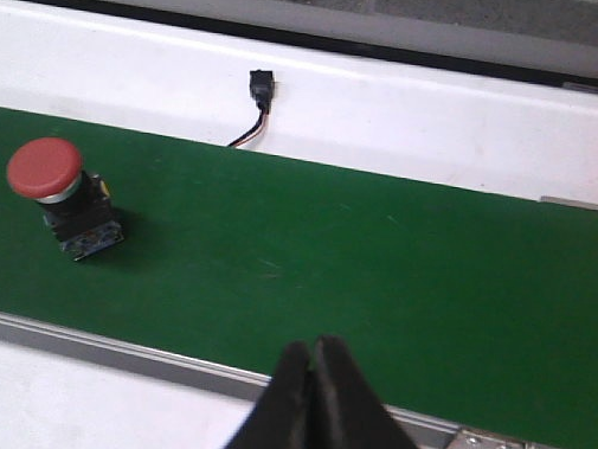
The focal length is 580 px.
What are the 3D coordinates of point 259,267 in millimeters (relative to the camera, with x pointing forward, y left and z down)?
(357, 24, 26)

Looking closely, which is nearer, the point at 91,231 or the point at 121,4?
the point at 91,231

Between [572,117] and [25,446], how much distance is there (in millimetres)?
475

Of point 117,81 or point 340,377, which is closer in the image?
point 340,377

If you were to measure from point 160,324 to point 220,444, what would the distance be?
0.094 metres

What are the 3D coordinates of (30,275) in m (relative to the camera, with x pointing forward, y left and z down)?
(0.363, 0.164, 0.031)

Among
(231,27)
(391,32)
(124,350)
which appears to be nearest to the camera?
(124,350)

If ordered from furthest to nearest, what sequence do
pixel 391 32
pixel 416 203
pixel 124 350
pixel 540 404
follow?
pixel 391 32 > pixel 416 203 > pixel 124 350 > pixel 540 404

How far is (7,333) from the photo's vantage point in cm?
38.4

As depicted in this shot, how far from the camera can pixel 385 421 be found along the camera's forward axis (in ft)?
0.269

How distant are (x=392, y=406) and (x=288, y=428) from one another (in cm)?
24.6

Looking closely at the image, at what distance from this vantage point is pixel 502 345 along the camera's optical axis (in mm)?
323

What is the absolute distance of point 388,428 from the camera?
0.080 metres

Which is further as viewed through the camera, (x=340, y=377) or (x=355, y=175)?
(x=355, y=175)

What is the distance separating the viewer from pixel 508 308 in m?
0.334

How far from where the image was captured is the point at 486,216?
36.4cm

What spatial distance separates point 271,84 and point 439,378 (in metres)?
0.296

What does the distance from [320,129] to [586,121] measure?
0.723 ft

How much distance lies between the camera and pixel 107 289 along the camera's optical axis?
0.354 m

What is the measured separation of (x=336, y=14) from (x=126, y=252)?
28.1cm

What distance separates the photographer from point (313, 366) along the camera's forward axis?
3.91 inches

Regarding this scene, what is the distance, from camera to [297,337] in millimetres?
333

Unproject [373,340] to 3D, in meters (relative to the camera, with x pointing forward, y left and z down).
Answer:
(0.329, -0.042, 0.066)
